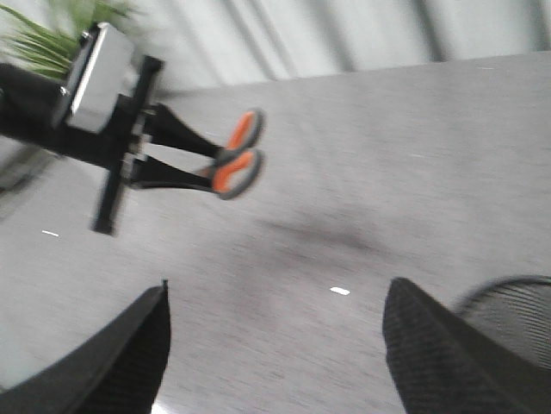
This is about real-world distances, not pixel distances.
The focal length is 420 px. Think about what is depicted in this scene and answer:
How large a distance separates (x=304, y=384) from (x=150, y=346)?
11.14 inches

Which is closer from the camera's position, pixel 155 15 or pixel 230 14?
pixel 230 14

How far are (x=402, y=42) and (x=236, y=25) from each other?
0.320 meters

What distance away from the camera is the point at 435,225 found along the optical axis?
0.402m

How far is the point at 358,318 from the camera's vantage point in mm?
367

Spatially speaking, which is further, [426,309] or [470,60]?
[470,60]

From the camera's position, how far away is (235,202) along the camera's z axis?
0.600m

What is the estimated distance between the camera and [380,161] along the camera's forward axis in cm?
51.2

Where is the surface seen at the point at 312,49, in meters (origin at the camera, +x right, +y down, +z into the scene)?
(0.059, -0.257, 0.735)

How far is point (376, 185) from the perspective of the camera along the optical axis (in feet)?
1.586

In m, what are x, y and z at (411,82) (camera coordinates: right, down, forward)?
(0.191, -0.167, 0.612)

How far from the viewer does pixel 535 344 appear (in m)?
0.251

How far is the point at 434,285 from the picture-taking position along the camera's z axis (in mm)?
356

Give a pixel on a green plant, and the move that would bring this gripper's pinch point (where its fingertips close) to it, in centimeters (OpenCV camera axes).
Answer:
[52,35], offset (-48.9, -38.0, 79.8)

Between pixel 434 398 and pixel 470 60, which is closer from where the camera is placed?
pixel 434 398

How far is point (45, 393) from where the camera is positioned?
67mm

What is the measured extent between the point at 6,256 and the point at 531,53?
3.225 feet

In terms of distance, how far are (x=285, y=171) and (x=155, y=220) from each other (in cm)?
23.2
